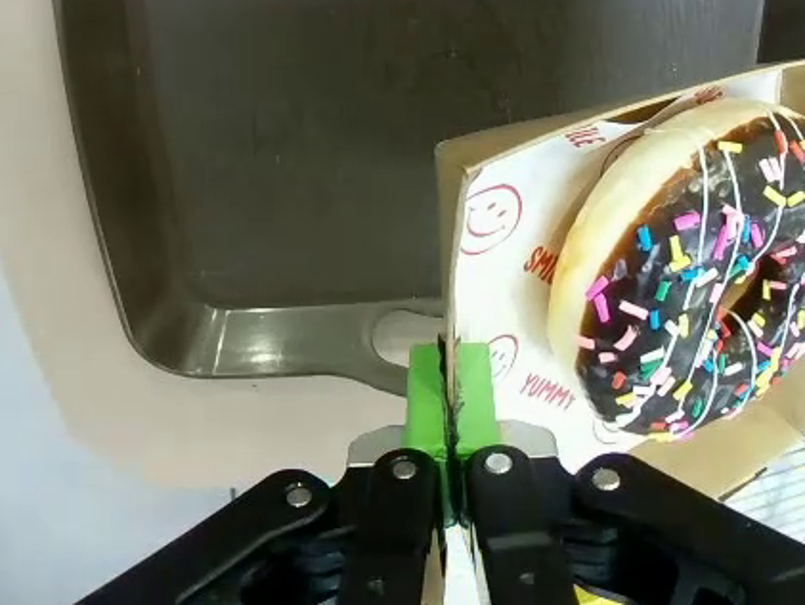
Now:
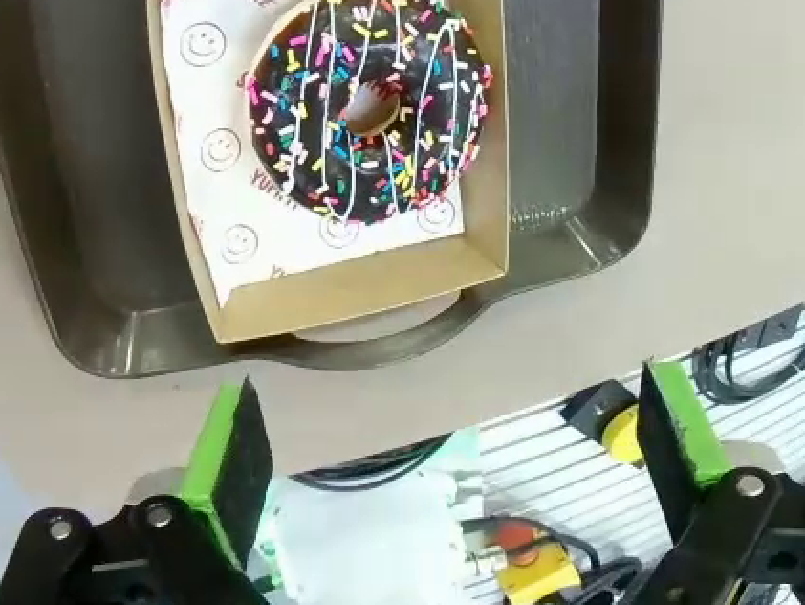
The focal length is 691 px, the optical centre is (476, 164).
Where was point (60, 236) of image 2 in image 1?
[142, 228]
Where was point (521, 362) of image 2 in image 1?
hidden
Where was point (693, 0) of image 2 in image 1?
out of view
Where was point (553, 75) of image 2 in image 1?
hidden
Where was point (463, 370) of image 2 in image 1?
hidden
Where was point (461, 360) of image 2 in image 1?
hidden
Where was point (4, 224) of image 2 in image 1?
[86, 207]
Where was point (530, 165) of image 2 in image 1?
hidden
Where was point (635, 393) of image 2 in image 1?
hidden
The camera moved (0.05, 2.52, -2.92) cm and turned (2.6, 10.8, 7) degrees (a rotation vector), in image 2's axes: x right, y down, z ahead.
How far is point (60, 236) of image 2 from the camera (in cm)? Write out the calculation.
In image 1: (142, 228)
Lens distortion: too large to triangulate
Depth by eye ≈ 24.9 cm
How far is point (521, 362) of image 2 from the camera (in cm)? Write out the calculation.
In image 1: hidden, so can't triangulate
Depth by eye ≈ 37.9 cm
